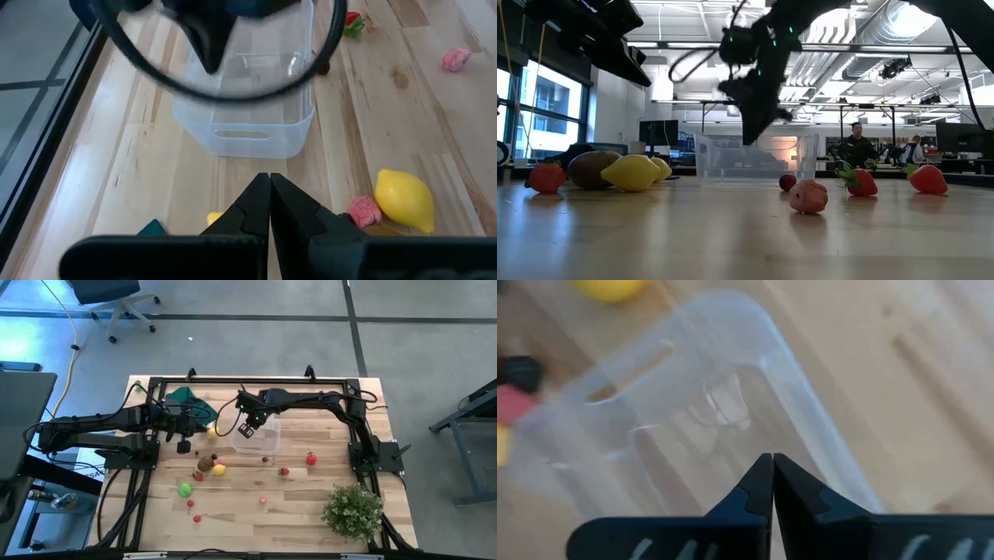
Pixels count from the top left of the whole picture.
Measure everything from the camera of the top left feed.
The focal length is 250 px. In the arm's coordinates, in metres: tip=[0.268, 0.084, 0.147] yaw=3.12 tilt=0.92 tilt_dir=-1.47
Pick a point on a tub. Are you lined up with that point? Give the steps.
Tub: at (248, 117)
Spot straight below the gripper: (288, 248)
Error right in the image ≈ -0.038 m
Error up in the image ≈ 0.160 m
Image right, in the arm's axes = (cos(yaw), sin(yaw)) = (cos(3.12), sin(3.12)) = (-1.000, 0.022)
Image up, in the arm's axes = (-sin(yaw), cos(yaw)) = (-0.022, -1.000)
Move = error right · image right + error up · image up = -0.038 · (-1.000, 0.022) + 0.160 · (-0.022, -1.000) = (0.034, -0.161) m
New position = tip + move = (0.268, 0.084) + (0.034, -0.161) = (0.302, -0.077) m
Length of the move = √(0.034² + (-0.161)²) = 0.165 m
Lined up (within 0.02 m)? 0.165 ≥ 0.02, so no
